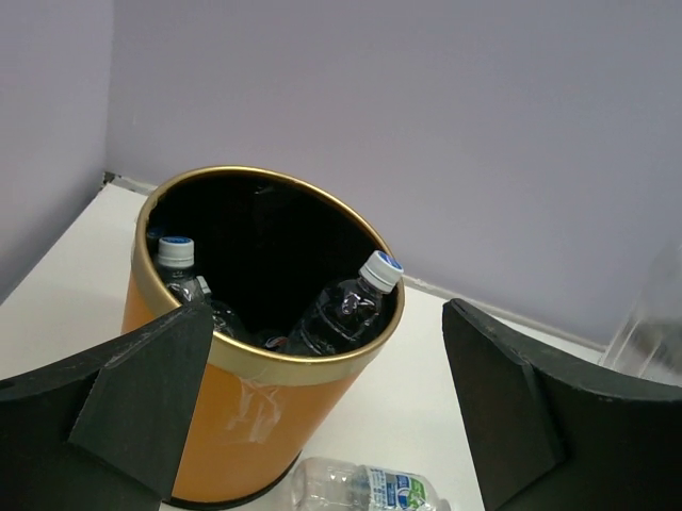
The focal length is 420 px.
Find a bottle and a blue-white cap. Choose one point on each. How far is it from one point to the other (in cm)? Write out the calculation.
Bottle: at (323, 484), depth ~ 41.9 cm
Blue-white cap: at (382, 270), depth ~ 33.1 cm
Difference across the image ~ 22.4 cm
Depth difference = 41.9 - 33.1 = 8.8 cm
Distance = sqrt(difference across the image**2 + depth difference**2) = sqrt(22.4**2 + 8.8**2) = 24.1 cm
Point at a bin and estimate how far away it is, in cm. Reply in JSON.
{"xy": [273, 236], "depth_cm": 45.9}
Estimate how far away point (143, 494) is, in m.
0.099
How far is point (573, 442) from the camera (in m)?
0.068
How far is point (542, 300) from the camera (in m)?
0.908
